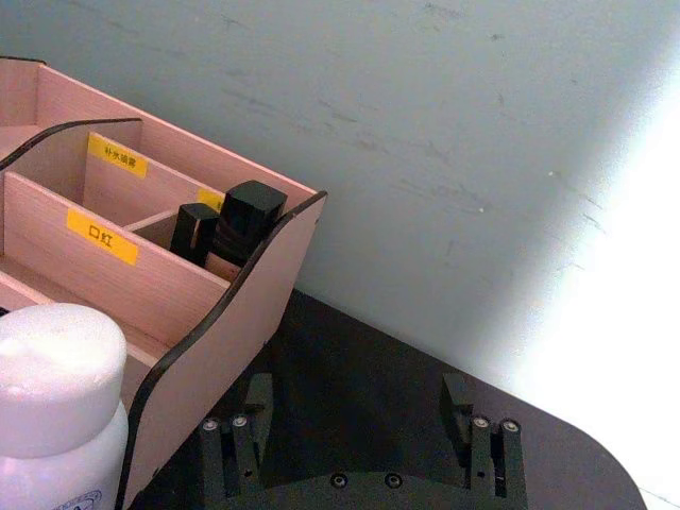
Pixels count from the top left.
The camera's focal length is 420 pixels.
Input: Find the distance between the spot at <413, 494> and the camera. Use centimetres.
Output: 9.9 centimetres
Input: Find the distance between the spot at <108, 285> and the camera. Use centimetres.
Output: 25.3 centimetres
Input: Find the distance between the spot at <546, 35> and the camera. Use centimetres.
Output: 32.1 centimetres
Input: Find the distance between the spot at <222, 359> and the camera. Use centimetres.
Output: 25.1 centimetres
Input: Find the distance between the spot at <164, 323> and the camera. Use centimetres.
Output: 25.0 centimetres
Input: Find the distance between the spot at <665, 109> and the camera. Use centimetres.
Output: 31.7 centimetres
